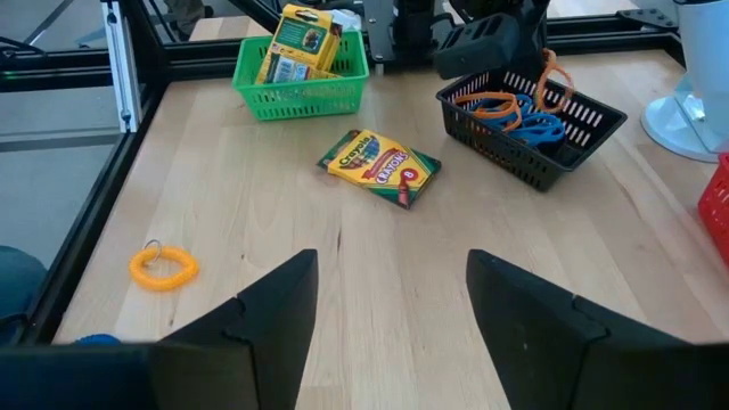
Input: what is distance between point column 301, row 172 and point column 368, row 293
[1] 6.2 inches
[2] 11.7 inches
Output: 1
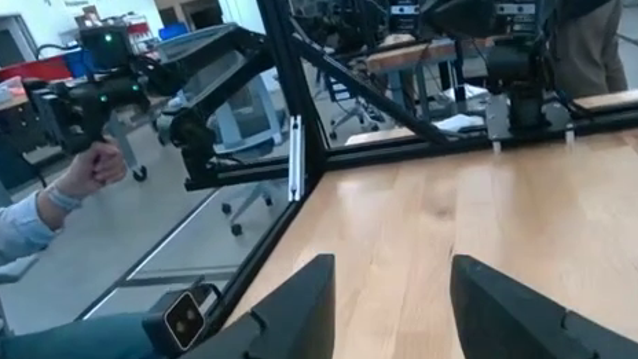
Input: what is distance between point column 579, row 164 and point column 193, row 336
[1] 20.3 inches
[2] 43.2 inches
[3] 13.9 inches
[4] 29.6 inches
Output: 1
